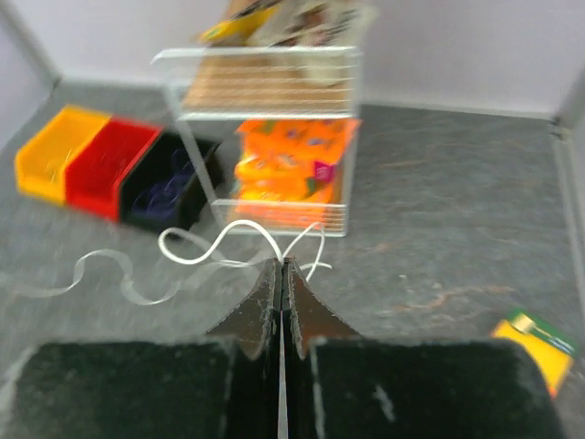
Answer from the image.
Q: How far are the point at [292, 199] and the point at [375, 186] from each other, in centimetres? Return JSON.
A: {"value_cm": 15.6}
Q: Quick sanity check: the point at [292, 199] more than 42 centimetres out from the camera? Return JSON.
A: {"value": true}
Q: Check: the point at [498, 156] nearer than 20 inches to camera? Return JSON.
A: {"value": false}
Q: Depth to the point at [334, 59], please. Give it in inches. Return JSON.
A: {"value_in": 14.7}
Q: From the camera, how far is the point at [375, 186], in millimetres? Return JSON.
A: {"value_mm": 645}
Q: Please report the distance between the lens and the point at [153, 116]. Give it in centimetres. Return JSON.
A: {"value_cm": 81.7}
